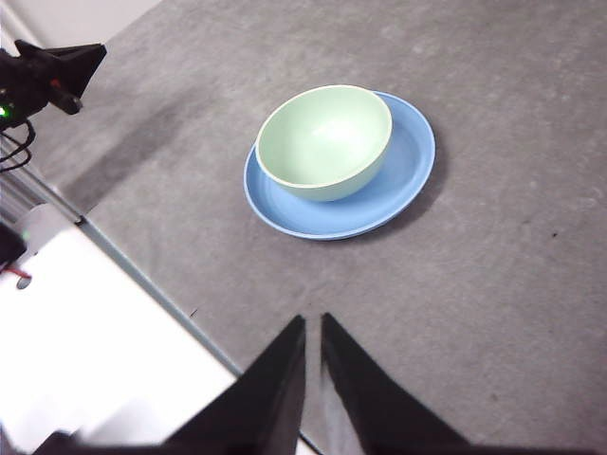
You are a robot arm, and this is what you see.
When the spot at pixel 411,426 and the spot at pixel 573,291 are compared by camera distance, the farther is the spot at pixel 573,291.
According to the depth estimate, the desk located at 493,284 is 35.2 centimetres from the camera.
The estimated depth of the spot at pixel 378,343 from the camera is 34.8 centimetres.
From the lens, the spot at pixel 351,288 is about 38.0 centimetres away.
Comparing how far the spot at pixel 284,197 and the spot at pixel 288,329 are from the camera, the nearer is the spot at pixel 288,329.
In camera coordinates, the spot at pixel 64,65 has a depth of 45.4 centimetres.
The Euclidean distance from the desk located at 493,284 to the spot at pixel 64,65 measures 47.6 centimetres.
